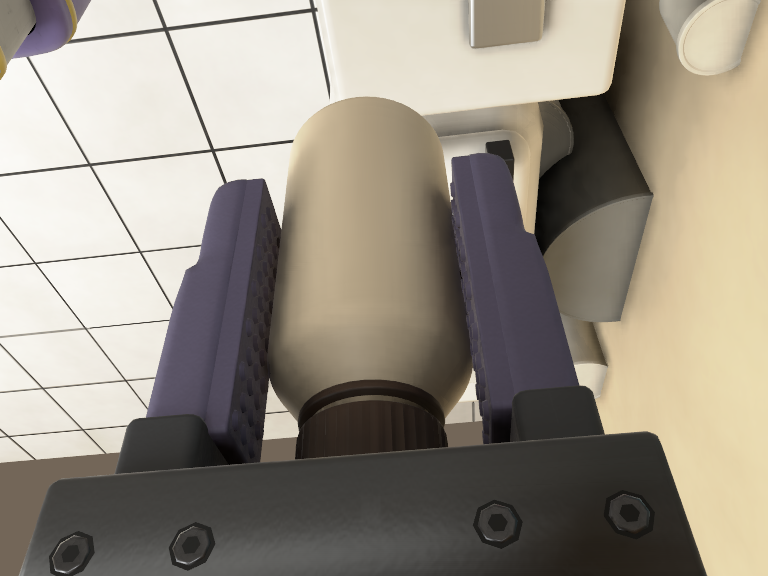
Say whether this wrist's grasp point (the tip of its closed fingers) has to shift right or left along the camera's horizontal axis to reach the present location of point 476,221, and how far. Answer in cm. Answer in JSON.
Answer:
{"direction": "right", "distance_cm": 2.0}

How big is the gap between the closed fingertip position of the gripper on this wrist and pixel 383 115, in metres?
0.019

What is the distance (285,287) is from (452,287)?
0.029m

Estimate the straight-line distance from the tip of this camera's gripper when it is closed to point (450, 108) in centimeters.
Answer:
48.0

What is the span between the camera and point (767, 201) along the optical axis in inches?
30.12

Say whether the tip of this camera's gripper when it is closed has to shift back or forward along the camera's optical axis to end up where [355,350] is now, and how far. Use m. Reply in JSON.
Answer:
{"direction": "back", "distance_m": 0.032}

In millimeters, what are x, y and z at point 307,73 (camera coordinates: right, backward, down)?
(-163, -1367, -457)

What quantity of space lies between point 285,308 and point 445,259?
2.9cm

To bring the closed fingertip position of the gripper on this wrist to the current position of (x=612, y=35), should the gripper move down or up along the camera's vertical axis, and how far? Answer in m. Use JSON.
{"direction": "up", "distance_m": 0.193}

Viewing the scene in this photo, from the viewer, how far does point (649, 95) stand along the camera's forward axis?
3.616 feet

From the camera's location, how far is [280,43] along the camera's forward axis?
4.312 ft

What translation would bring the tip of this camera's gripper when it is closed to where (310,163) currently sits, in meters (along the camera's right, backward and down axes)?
(-0.010, 0.001, -0.007)

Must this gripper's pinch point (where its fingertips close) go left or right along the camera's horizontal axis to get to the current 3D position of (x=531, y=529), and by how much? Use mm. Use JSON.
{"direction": "right", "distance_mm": 19}

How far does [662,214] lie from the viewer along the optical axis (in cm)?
109.8

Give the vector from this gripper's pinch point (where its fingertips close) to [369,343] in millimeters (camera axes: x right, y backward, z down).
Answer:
(2, 32, 26)

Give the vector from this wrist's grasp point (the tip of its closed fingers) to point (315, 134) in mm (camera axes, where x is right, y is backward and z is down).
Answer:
(-10, -5, -14)

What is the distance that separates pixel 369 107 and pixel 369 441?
0.243 feet

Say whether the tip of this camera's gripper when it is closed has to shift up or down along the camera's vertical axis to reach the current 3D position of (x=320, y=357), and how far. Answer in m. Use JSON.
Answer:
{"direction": "down", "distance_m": 0.029}

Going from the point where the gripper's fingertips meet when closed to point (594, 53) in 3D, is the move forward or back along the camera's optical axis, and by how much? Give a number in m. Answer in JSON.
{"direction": "forward", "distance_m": 0.417}

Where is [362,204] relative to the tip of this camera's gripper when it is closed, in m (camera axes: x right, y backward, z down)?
(0.000, 0.015, 0.003)
